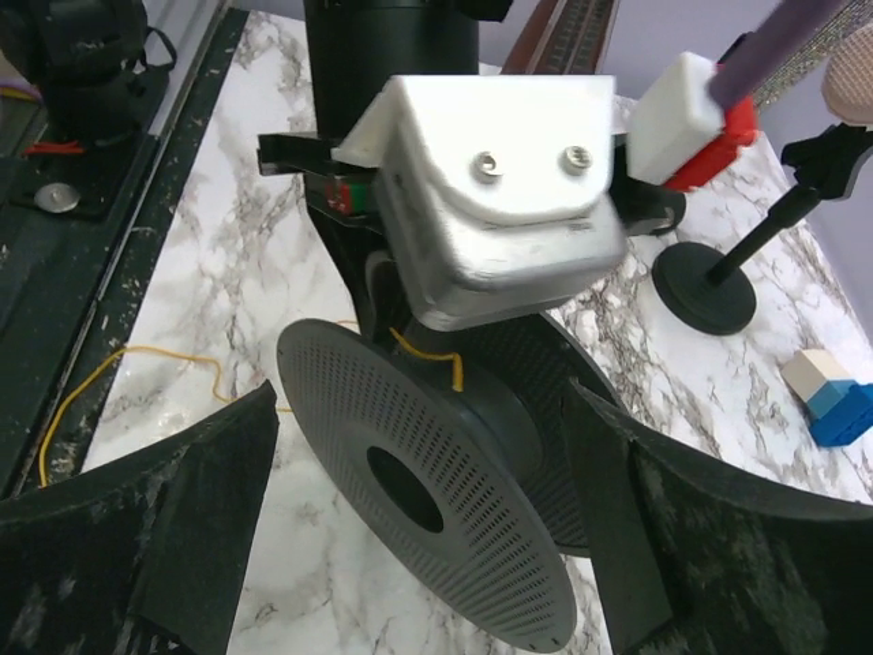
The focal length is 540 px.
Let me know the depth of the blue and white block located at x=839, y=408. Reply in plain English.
The depth is 46.0 cm.
